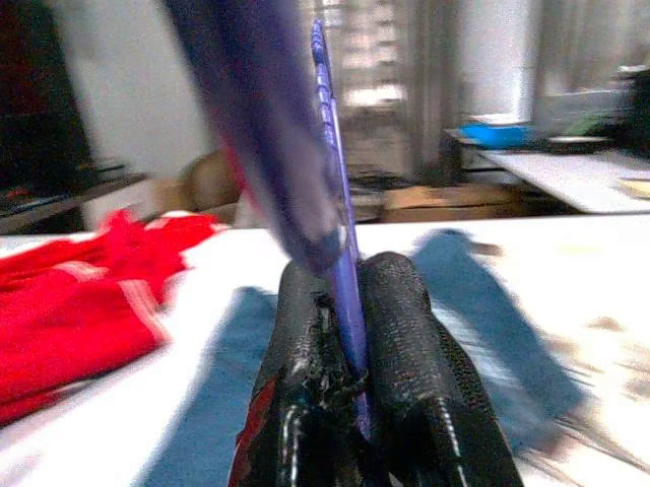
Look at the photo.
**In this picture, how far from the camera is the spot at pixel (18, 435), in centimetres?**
26.9 cm

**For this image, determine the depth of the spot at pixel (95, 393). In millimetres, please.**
309 mm

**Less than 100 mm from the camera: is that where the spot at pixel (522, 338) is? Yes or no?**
No

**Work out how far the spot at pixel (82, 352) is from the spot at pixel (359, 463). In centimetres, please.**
35.7 cm

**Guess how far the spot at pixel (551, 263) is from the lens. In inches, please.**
17.4 in

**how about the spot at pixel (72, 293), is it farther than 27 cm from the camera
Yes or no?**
Yes

